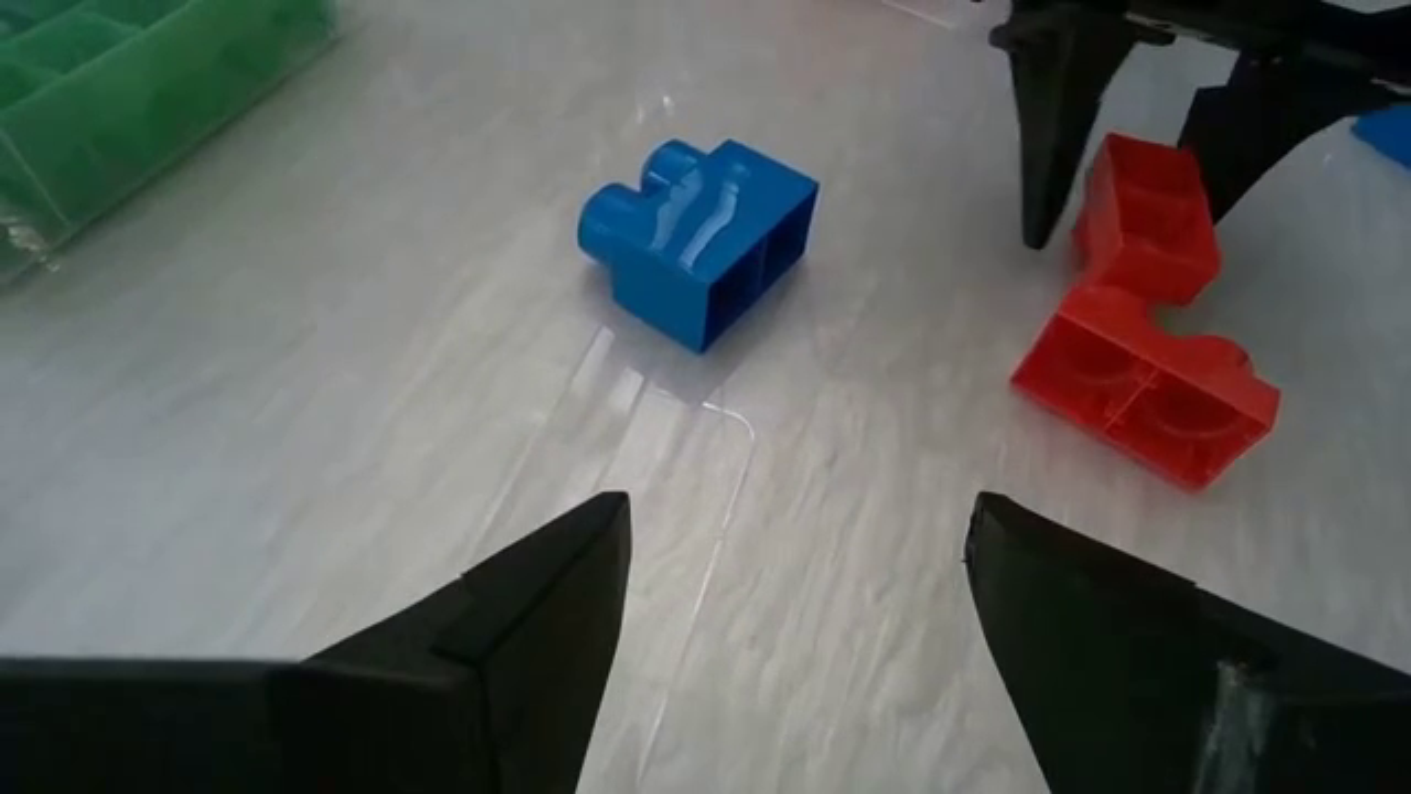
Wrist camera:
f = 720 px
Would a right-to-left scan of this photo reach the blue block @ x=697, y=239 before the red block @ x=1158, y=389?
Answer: No.
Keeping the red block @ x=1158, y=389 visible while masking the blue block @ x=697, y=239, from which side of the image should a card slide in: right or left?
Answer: Left.
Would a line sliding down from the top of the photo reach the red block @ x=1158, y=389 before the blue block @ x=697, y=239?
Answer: No.
